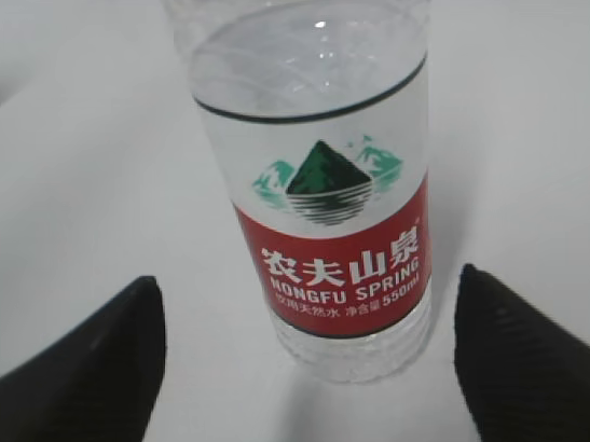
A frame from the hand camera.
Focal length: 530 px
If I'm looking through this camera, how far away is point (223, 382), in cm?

Roughly 23.2 cm.

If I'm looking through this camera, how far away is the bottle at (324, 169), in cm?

Roughly 14.9 cm.

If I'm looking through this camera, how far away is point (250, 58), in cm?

Roughly 13.4 cm.

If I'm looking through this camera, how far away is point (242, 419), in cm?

Roughly 21.8 cm.

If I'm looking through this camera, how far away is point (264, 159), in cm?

Roughly 14.9 cm.

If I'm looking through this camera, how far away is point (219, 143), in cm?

Roughly 15.5 cm.

